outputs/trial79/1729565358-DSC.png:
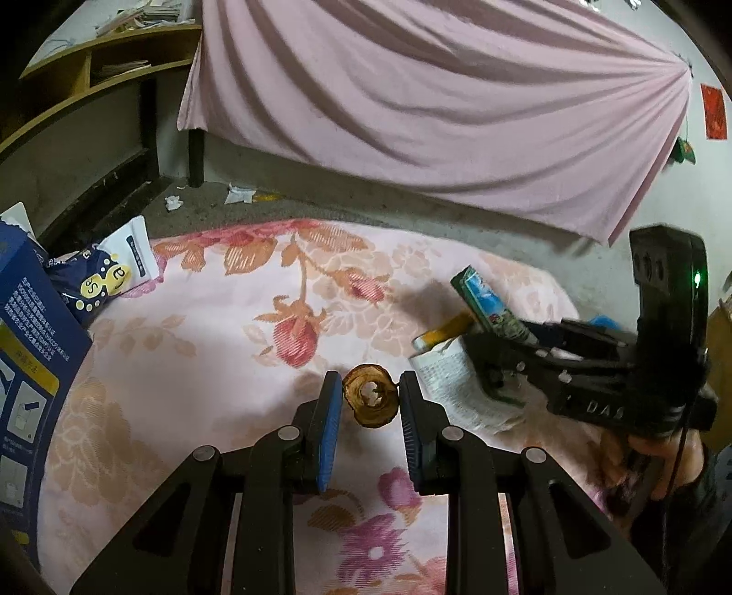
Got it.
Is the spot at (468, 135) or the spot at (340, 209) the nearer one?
spot at (468, 135)

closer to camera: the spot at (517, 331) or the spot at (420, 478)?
spot at (420, 478)

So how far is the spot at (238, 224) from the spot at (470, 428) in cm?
97.2

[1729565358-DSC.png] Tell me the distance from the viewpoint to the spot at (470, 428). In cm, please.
13.8

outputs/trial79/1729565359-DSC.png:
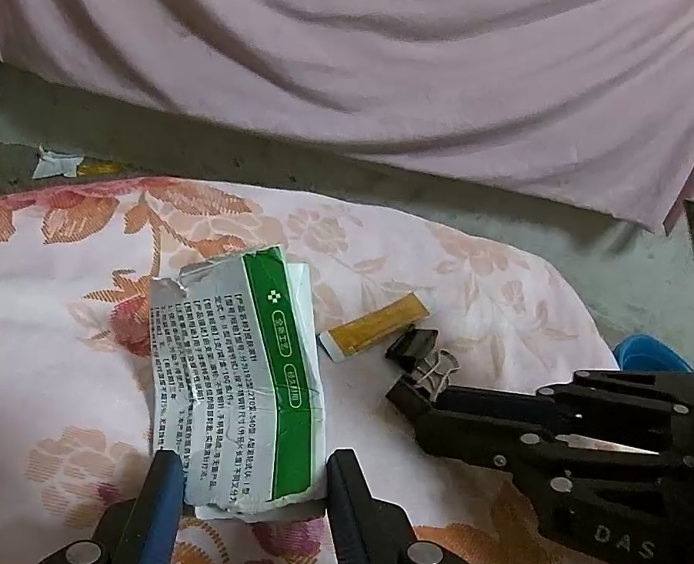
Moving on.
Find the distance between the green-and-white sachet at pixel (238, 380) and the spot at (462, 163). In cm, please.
99.1

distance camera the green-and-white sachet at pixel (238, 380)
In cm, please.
12.4

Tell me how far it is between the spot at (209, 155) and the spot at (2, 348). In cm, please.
103.3

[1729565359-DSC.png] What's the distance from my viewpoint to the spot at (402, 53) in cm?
87.8

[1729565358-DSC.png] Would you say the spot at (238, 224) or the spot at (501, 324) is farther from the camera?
spot at (238, 224)

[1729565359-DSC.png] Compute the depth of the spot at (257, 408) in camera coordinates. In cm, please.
12.1

